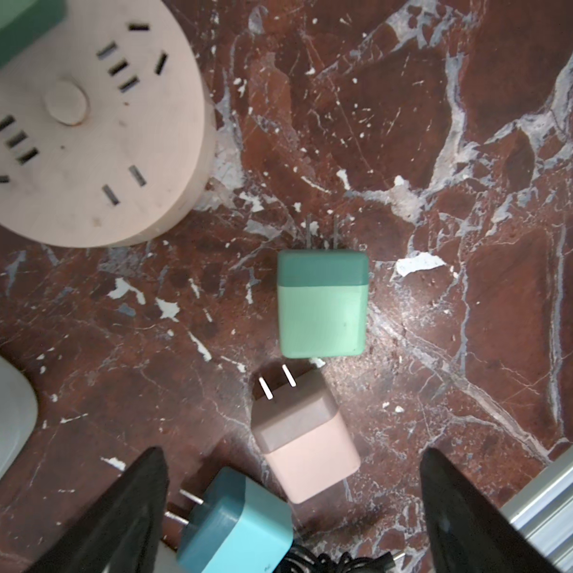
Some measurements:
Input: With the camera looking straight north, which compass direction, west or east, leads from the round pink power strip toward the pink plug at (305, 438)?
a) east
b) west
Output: a) east
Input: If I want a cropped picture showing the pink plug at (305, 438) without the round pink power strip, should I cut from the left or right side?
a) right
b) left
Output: b) left
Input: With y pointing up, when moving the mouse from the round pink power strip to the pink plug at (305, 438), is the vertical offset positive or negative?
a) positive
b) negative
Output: b) negative
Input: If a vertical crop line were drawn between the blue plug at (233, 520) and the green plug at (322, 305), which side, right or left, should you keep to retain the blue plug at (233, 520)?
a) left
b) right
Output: a) left
